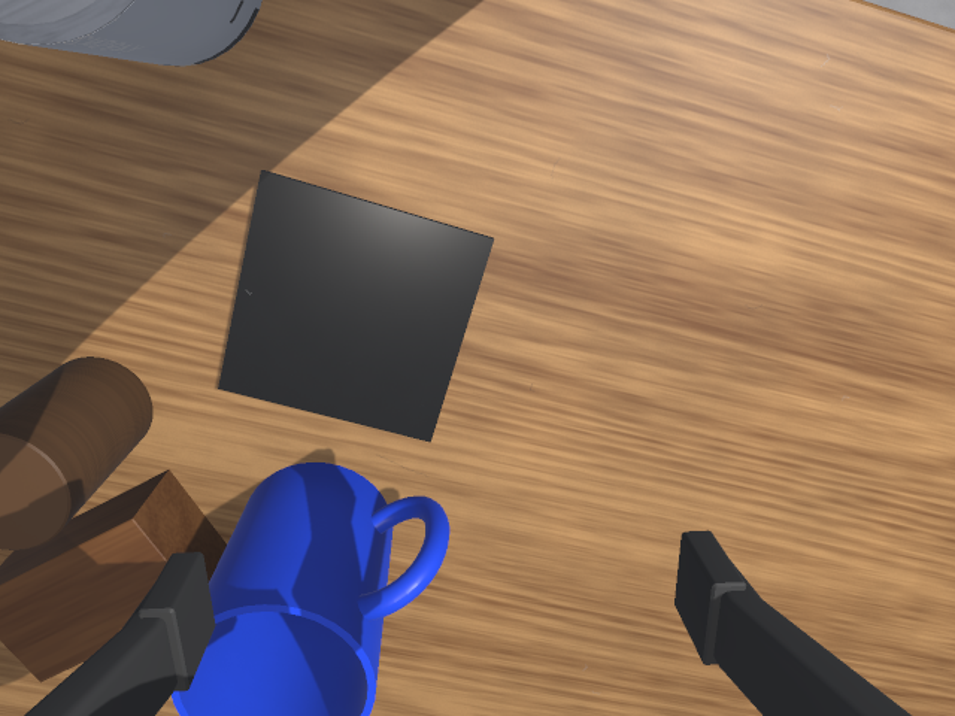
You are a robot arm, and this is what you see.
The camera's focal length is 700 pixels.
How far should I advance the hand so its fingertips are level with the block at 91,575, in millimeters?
136 mm more.

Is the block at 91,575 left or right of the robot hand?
It's left for the block at 91,575.

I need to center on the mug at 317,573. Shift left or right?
The answer is left.

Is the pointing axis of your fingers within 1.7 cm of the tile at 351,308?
No.

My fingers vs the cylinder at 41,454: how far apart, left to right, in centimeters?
Probably 13.9 cm to the left.

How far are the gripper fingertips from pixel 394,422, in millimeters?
181 mm, roughly.

